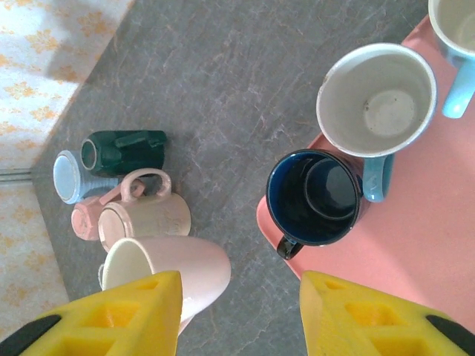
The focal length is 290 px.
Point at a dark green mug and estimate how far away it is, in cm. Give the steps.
Pixel: (111, 153)
Endpoints: (81, 153), (164, 153)
Size in pixels = 164 − 81 = 83 px
Real size ≈ 12.7 cm
Depth = focal length × real size ÷ size in pixels = 290 × 12.7 ÷ 83 = 44.4 cm
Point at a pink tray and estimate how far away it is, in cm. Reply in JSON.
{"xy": [410, 250], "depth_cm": 29.5}
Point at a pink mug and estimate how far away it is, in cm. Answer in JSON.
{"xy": [84, 215], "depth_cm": 45.9}
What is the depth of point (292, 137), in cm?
36.4
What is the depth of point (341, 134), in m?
0.25
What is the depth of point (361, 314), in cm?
7.1
